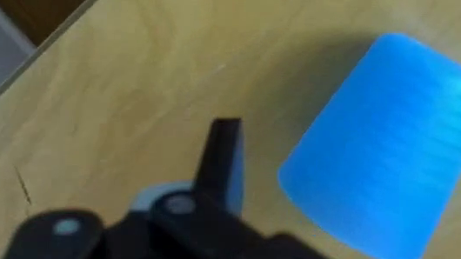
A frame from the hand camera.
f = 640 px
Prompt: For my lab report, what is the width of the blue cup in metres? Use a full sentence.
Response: Side to side, the width of the blue cup is about 0.064 m.

